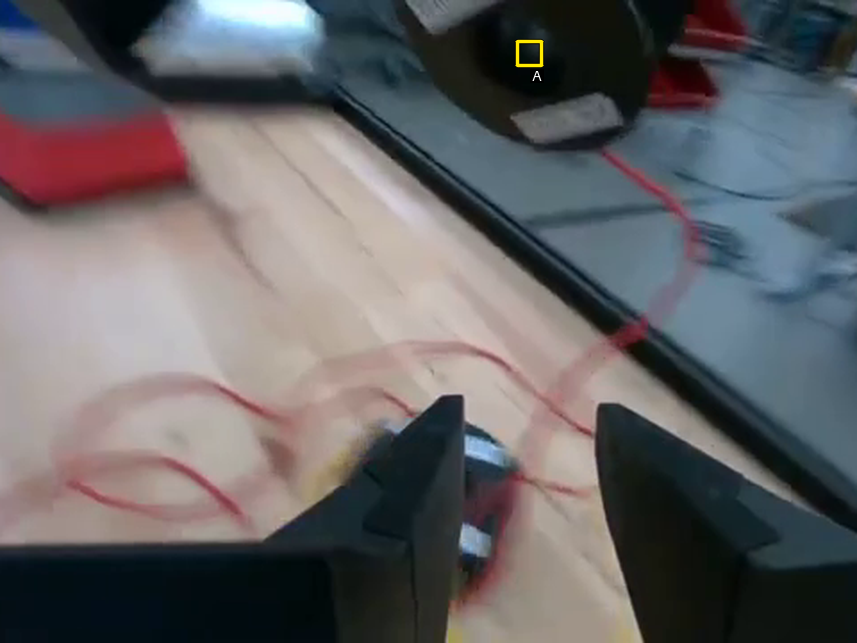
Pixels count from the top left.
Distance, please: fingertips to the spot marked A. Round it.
8 centimeters
